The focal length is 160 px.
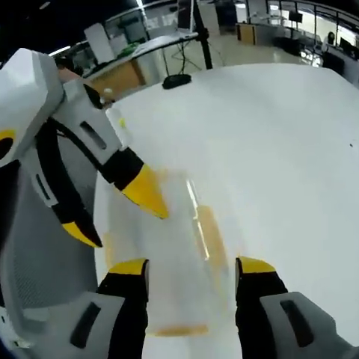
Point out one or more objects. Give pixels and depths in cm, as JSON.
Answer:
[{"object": "container", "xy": [173, 254], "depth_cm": 20.5}]

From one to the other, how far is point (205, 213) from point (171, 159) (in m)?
0.12

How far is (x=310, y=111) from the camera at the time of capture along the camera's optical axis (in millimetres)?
274

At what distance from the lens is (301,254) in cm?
15.0

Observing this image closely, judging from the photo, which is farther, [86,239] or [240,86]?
[240,86]

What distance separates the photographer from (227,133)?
0.29 m

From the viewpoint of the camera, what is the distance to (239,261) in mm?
89

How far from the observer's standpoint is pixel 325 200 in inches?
6.81

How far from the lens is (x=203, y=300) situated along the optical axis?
0.526ft

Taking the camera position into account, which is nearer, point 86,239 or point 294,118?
point 86,239

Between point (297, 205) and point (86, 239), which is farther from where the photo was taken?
point (297, 205)

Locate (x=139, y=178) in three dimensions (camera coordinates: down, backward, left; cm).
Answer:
(-0.1, -11.2, 2.9)

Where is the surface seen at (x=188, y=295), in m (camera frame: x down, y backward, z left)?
(0.154, -0.169, -0.009)

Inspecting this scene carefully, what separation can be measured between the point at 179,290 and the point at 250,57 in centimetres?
372.7

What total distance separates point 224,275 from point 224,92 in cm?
42.5

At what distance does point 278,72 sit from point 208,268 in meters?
0.67

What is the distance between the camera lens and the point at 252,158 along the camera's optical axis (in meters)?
0.25

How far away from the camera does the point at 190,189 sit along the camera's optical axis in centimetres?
25.1
